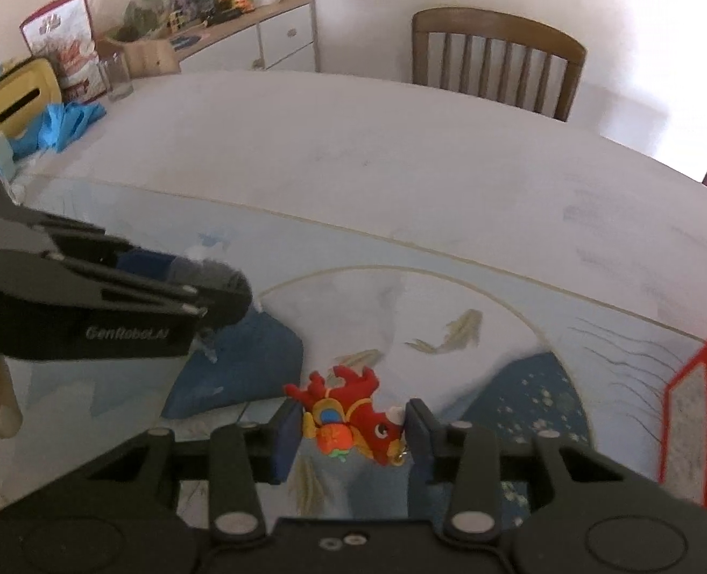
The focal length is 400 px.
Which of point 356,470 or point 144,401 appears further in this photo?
point 144,401

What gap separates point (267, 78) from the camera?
526 mm

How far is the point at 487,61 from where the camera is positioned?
92.1cm

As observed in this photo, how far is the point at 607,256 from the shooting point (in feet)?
0.909

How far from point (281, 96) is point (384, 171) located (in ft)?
0.748

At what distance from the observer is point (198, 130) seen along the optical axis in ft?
1.413

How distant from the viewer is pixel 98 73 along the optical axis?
0.562 metres

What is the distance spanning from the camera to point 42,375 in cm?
22.2

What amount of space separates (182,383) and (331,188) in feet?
0.657

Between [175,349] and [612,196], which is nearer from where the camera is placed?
[175,349]

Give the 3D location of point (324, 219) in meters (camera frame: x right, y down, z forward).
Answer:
(-0.023, -0.052, 0.308)

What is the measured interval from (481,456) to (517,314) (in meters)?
0.184

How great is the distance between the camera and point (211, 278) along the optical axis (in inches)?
8.07

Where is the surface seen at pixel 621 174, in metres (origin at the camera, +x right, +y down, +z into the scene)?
(0.294, -0.130, 0.358)

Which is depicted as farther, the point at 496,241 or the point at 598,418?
the point at 496,241

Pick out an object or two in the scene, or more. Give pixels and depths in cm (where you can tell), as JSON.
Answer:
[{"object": "low cabinet", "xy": [263, 28], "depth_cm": 82.2}, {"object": "drinking glass", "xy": [118, 77]}, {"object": "printed mat", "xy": [419, 292], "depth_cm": 25.8}]

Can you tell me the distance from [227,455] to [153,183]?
364 millimetres

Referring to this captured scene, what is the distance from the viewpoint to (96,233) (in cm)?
18.1
